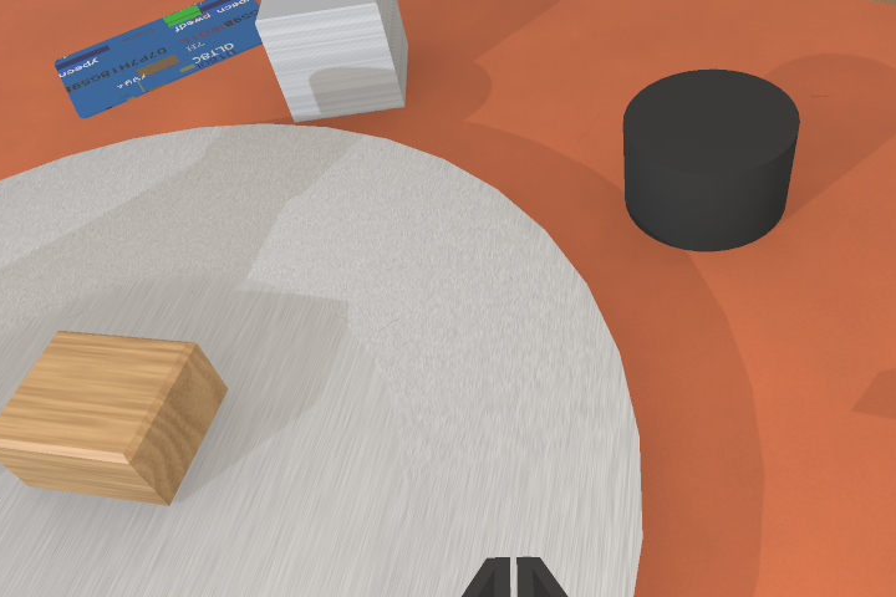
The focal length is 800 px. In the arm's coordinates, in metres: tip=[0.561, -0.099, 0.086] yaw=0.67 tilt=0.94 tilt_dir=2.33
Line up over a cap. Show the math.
Cap: at (708, 158)
Spot straight below the gripper: below the picture
Error right in the picture ≈ 0.049 m
Error up in the picture ≈ 0.114 m
Picture right, in the arm's axes = (cos(yaw), sin(yaw)) = (cos(0.67), sin(0.67)) = (0.784, 0.621)
Picture up, in the arm's axes = (-sin(yaw), cos(yaw)) = (-0.621, 0.784)
Move = error right · picture right + error up · picture up = 0.049 · (0.784, 0.621) + 0.114 · (-0.621, 0.784) = (-0.032, 0.120) m
Target = tip + move = (0.561, -0.099) + (-0.032, 0.120) = (0.529, 0.021) m
Distance to move = √((-0.032)² + 0.120²) = 0.124 m
Lined up already (within 0.02 m)? 0.124 ≥ 0.02, so no
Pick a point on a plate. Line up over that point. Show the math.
Plate: at (334, 362)
Spot straight below the gripper: below the picture
Error right in the picture ≈ -0.050 m
Error up in the picture ≈ 0.077 m
Picture right, in the arm's axes = (cos(yaw), sin(yaw)) = (cos(0.67), sin(0.67)) = (0.784, 0.621)
Picture up, in the arm's axes = (-sin(yaw), cos(yaw)) = (-0.621, 0.784)
Move = error right · picture right + error up · picture up = -0.050 · (0.784, 0.621) + 0.077 · (-0.621, 0.784) = (-0.087, 0.029) m
Target = tip + move = (0.561, -0.099) + (-0.087, 0.029) = (0.474, -0.070) m
Distance to move = √((-0.087)² + 0.029²) = 0.092 m
Lined up already (within 0.02 m)? 0.092 ≥ 0.02, so no
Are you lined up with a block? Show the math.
Block: at (108, 417)
Spot straight below the gripper: below the picture
Error right in the picture ≈ -0.091 m
Error up in the picture ≈ 0.049 m
Picture right, in the arm's axes = (cos(yaw), sin(yaw)) = (cos(0.67), sin(0.67)) = (0.784, 0.621)
Picture up, in the arm's axes = (-sin(yaw), cos(yaw)) = (-0.621, 0.784)
Move = error right · picture right + error up · picture up = -0.091 · (0.784, 0.621) + 0.049 · (-0.621, 0.784) = (-0.102, -0.018) m
Target = tip + move = (0.561, -0.099) + (-0.102, -0.018) = (0.459, -0.117) m
Distance to move = √((-0.102)² + (-0.018)²) = 0.104 m
Lined up (within 0.02 m)? 0.104 ≥ 0.02, so no
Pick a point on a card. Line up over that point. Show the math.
Card: at (157, 54)
Spot straight below the gripper: below the picture
Error right in the picture ≈ -0.150 m
Error up in the picture ≈ 0.249 m
Picture right, in the arm's axes = (cos(yaw), sin(yaw)) = (cos(0.67), sin(0.67)) = (0.784, 0.621)
Picture up, in the arm's axes = (-sin(yaw), cos(yaw)) = (-0.621, 0.784)
Move = error right · picture right + error up · picture up = -0.150 · (0.784, 0.621) + 0.249 · (-0.621, 0.784) = (-0.272, 0.102) m
Target = tip + move = (0.561, -0.099) + (-0.272, 0.102) = (0.289, 0.003) m
Distance to move = √((-0.272)² + 0.102²) = 0.290 m
Lined up already (within 0.02 m)? 0.290 ≥ 0.02, so no
